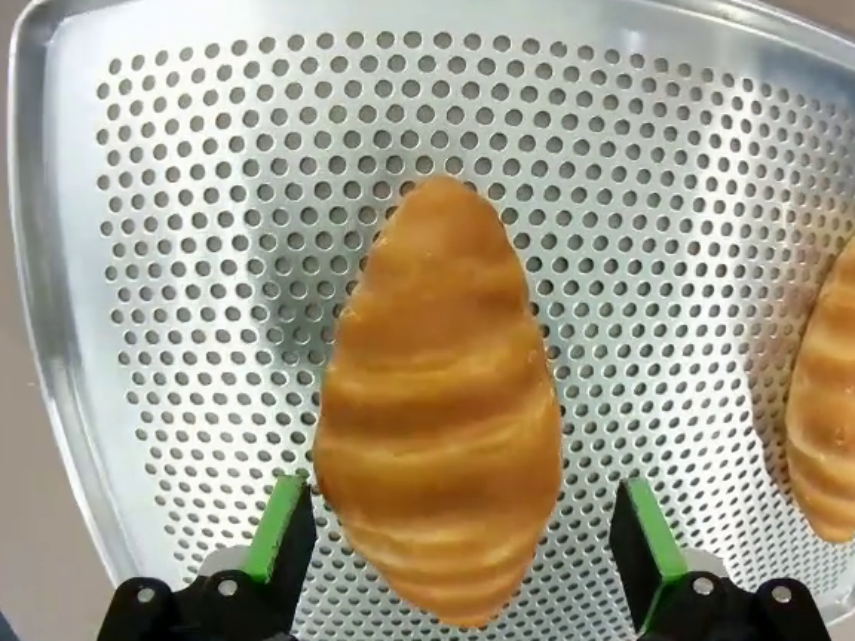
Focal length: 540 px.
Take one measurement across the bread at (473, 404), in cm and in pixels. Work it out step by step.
Actual size ~ 6.2 cm
Edge pixels: (322, 384), (559, 416)
Size in pixels = sqrt((559 - 322)**2 + (416 - 384)**2) = 239 px
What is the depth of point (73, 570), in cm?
18.0
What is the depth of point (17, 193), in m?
0.117
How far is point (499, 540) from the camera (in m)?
0.131
